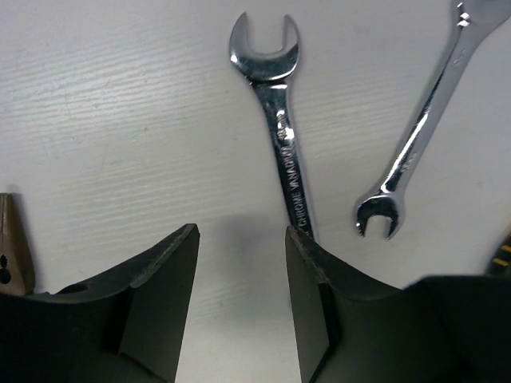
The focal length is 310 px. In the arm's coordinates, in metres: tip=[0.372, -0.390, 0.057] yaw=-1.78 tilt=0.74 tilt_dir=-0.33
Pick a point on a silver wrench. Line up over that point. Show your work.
Silver wrench: at (273, 120)
Where the gripper would land: (237, 218)
Gap right in the picture ≈ 0.019 m
Gap up in the picture ≈ 0.055 m
Picture right, in the arm's axes = (cos(yaw), sin(yaw)) = (cos(-1.78), sin(-1.78)) = (-0.208, -0.978)
Picture up, in the arm's axes = (-sin(yaw), cos(yaw)) = (0.978, -0.208)
Move = gap right × picture right + gap up × picture up = 0.019 × (-0.208, -0.978) + 0.055 × (0.978, -0.208) = (0.050, -0.030) m
Goal = tip + move = (0.372, -0.390) + (0.050, -0.030) = (0.422, -0.420) m
Distance to move = √(0.050² + (-0.030)²) = 0.058 m
Already lined up (within 0.02 m)? 0.058 ≥ 0.02, so no
